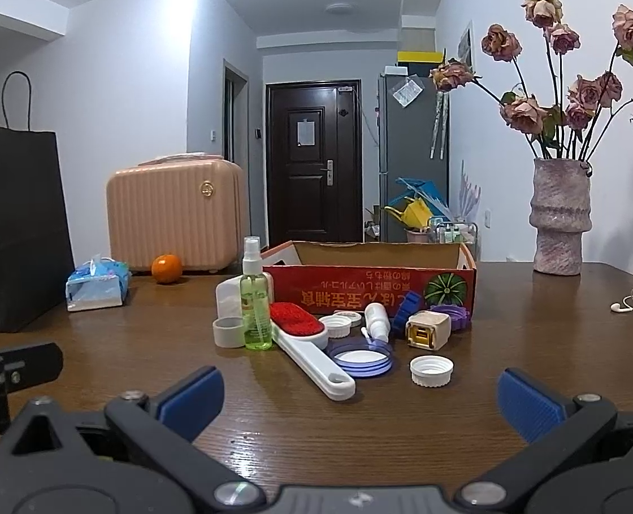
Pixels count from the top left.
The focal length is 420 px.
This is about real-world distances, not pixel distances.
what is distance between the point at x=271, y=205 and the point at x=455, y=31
10.5ft.
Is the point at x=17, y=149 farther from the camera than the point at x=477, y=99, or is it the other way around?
The point at x=477, y=99.
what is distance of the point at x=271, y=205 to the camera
17.2ft.
